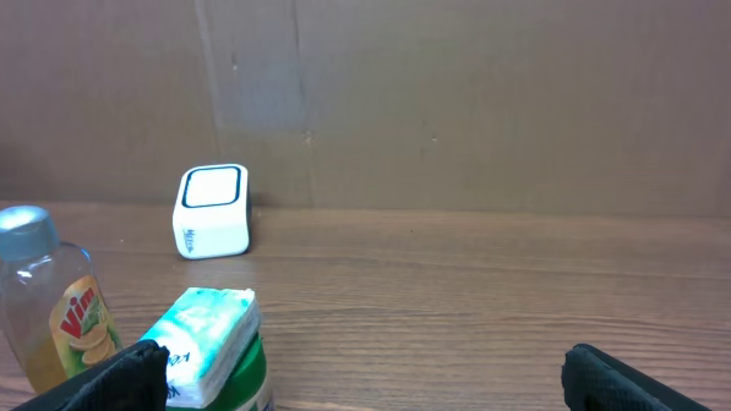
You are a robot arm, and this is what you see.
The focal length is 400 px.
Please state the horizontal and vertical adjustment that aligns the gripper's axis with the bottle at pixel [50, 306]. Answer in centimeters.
Left 20.9cm, down 8.5cm.
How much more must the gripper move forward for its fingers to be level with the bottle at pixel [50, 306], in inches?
Approx. 5.2in.
